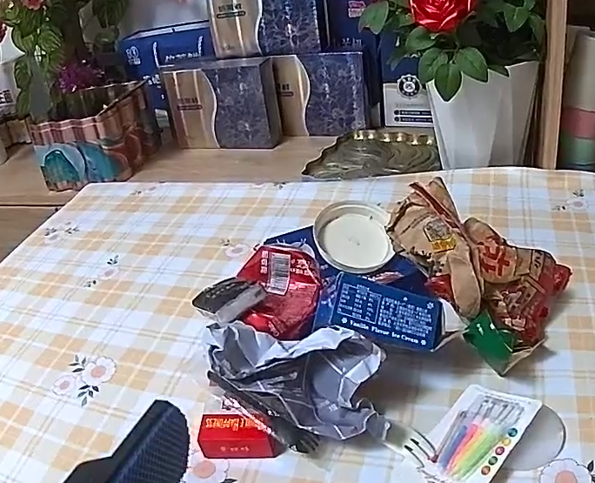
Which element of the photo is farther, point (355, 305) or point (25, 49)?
point (25, 49)

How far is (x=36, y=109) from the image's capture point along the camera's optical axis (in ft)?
4.086

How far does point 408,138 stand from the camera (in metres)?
0.934

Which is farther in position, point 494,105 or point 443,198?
point 494,105

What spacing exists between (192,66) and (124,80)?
0.264m

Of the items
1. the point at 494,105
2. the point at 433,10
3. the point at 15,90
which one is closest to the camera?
the point at 433,10

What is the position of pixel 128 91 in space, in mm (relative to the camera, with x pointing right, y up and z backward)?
(-330, 280, -960)

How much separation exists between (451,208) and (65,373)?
0.407 metres

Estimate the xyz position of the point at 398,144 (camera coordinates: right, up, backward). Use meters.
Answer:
(0.175, 0.170, -0.919)

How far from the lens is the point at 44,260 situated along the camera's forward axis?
702mm

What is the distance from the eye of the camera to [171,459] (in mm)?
104

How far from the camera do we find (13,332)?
56.8 centimetres

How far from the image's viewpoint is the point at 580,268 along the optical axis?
51.4 centimetres

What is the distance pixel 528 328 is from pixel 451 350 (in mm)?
70

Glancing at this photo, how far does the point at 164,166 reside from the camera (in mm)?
1000

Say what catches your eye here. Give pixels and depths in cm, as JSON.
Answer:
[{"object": "white round lid", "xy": [353, 235], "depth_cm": 57.2}, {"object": "small red box", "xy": [237, 435], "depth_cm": 38.2}, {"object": "blue ice-cream box", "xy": [393, 311], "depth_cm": 38.9}, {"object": "brown-red snack bag", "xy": [491, 265], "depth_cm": 41.1}]

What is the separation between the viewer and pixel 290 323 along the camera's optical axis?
45.0cm

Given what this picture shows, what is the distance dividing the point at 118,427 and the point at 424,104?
772mm
